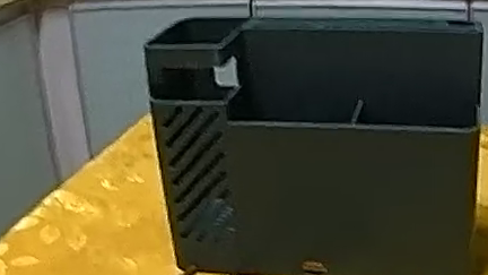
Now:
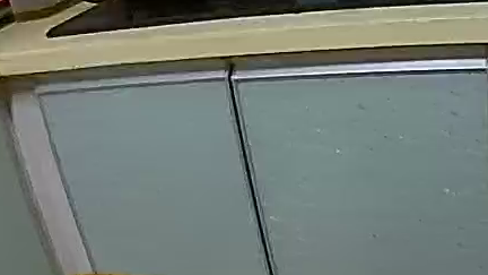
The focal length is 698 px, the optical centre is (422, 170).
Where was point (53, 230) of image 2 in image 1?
[59, 135]
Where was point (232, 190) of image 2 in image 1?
hidden
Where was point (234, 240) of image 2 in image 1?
hidden
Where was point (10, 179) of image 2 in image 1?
[31, 87]
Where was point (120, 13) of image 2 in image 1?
out of view
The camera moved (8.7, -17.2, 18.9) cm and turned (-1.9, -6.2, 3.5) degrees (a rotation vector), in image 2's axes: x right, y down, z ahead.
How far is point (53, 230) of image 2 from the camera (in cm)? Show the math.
Match in image 1: (59, 135)
Lens distortion: too large to triangulate
Estimated depth ≈ 114.6 cm
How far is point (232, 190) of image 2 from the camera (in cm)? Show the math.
Match in image 1: hidden, so can't triangulate
Estimated depth ≈ 103.8 cm
